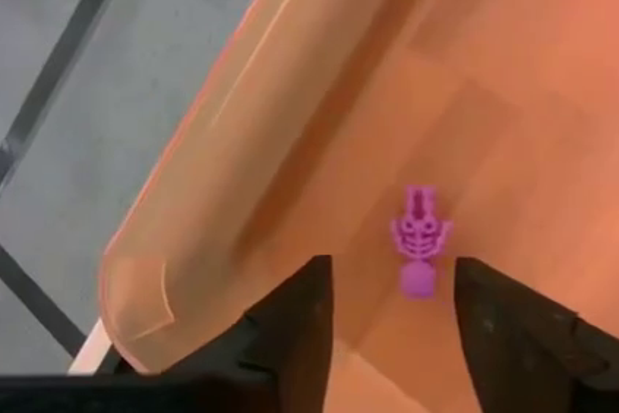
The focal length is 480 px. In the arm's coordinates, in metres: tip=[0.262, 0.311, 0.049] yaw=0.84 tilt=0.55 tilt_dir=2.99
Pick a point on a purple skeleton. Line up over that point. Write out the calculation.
Purple skeleton: pixel (417, 232)
Spot straight below the gripper: (427, 269)
Gap right in the image ≈ -0.002 m
Gap up in the image ≈ 0.011 m
Image right, in the arm's axes = (cos(yaw), sin(yaw)) = (cos(0.84), sin(0.84)) = (0.667, 0.745)
Image up, in the arm's axes = (-sin(yaw), cos(yaw)) = (-0.745, 0.667)
Move = gap right · image right + gap up · image up = -0.002 · (0.667, 0.745) + 0.011 · (-0.745, 0.667) = (-0.010, 0.006) m
Target = tip + move = (0.262, 0.311) + (-0.010, 0.006) = (0.252, 0.317) m
Length of the move = √((-0.010)² + 0.006²) = 0.012 m
Lined up before moving (within 0.02 m)? 0.012 < 0.02, so yes
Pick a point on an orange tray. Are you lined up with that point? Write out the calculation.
Orange tray: pixel (548, 71)
Spot straight below the gripper: (427, 269)
Gap right in the image ≈ 0.039 m
Gap up in the image ≈ 0.062 m
Image right, in the arm's axes = (cos(yaw), sin(yaw)) = (cos(0.84), sin(0.84)) = (0.667, 0.745)
Image up, in the arm's axes = (-sin(yaw), cos(yaw)) = (-0.745, 0.667)
Move = gap right · image right + gap up · image up = 0.039 · (0.667, 0.745) + 0.062 · (-0.745, 0.667) = (-0.020, 0.070) m
Target = tip + move = (0.262, 0.311) + (-0.020, 0.070) = (0.242, 0.381) m
Length of the move = √((-0.020)² + 0.070²) = 0.073 m
Lined up (within 0.02 m)? 0.073 ≥ 0.02, so no
